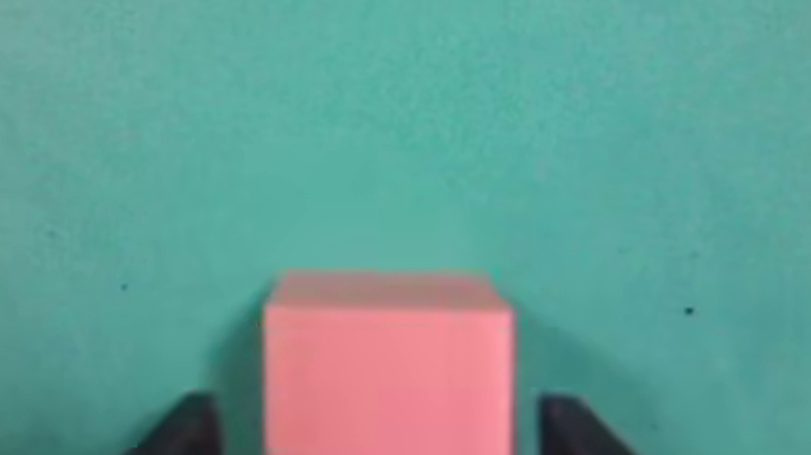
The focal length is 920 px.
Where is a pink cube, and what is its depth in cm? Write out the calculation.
Pixel: (388, 416)
Opposite edges: (262, 419), (514, 419)
Span in pixels = 514 - 262 = 252 px
Real span: about 3.2 cm
Distance = focal length * real span / span in pixels = 920 * 3.2 / 252 = 11.7 cm
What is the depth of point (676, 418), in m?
0.149
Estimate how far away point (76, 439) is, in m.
0.148
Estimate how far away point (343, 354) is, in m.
0.117
